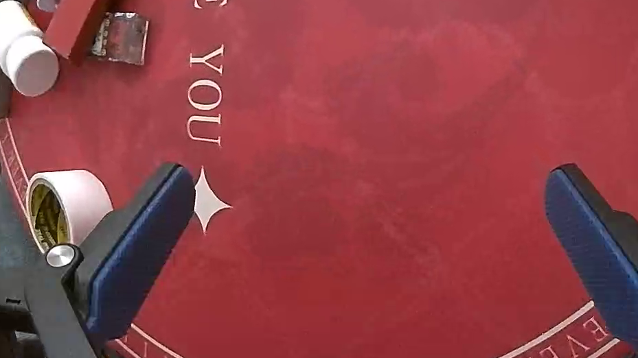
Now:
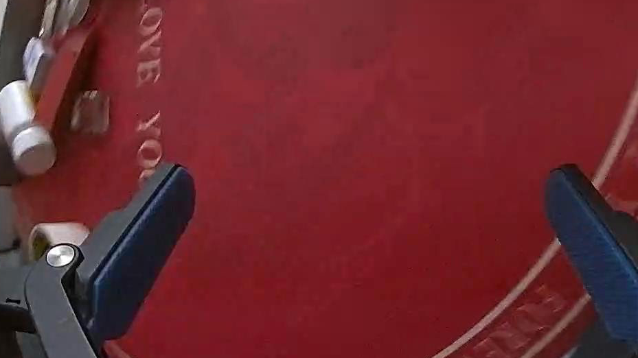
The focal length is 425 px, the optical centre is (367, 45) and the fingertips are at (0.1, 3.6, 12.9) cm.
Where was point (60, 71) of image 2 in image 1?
out of view
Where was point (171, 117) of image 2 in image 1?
[238, 54]
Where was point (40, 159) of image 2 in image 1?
[36, 77]
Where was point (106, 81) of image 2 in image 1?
[147, 1]
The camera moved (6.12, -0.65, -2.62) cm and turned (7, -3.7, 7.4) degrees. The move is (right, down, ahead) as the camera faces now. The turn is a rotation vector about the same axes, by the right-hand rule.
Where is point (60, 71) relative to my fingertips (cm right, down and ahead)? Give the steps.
In image 1: out of view, so can't triangulate
Estimated depth ≈ 21.8 cm
Right of the camera ≈ -19.5 cm
Down from the camera ≈ 1.7 cm
Offset = (right, down, depth) − fingertips = (-19.5, 1.7, 21.8) − (0.1, 3.6, 12.9) = (-19.6, -1.9, 8.9) cm
Between the fingers? no
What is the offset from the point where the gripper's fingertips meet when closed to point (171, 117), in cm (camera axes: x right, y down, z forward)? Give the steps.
In image 1: (238, 54)
Lens distortion: too large to triangulate
Estimated depth ≈ 19.6 cm
Right of the camera ≈ -9.9 cm
Down from the camera ≈ 3.7 cm
Offset = (right, down, depth) − fingertips = (-9.9, 3.7, 19.6) − (0.1, 3.6, 12.9) = (-10.0, 0.1, 6.7) cm
Between the fingers? no
